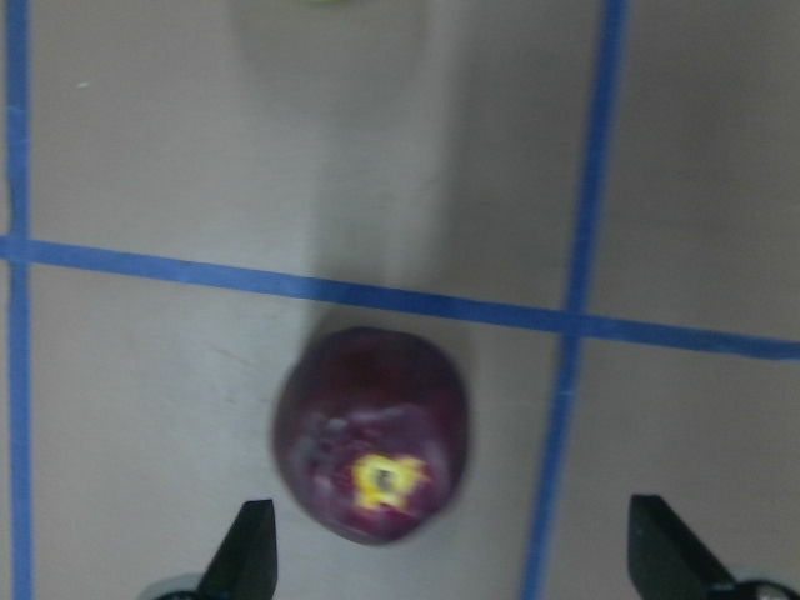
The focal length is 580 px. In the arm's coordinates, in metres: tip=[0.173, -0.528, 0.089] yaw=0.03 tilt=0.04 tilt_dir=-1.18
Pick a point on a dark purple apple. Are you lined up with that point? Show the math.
Dark purple apple: at (373, 419)
Where the gripper would land: (440, 461)
Gap right in the picture ≈ -0.022 m
Gap up in the picture ≈ 0.016 m
Picture right, in the arm's axes = (cos(yaw), sin(yaw)) = (cos(0.03), sin(0.03)) = (1.000, 0.030)
Picture up, in the arm's axes = (-sin(yaw), cos(yaw)) = (-0.030, 1.000)
Move = gap right × picture right + gap up × picture up = -0.022 × (1.000, 0.030) + 0.016 × (-0.030, 1.000) = (-0.022, 0.015) m
Goal = tip + move = (0.173, -0.528) + (-0.022, 0.015) = (0.151, -0.513) m
Length of the move = √((-0.022)² + 0.015²) = 0.027 m
Lined up (within 0.02 m)? 0.027 ≥ 0.02, so no
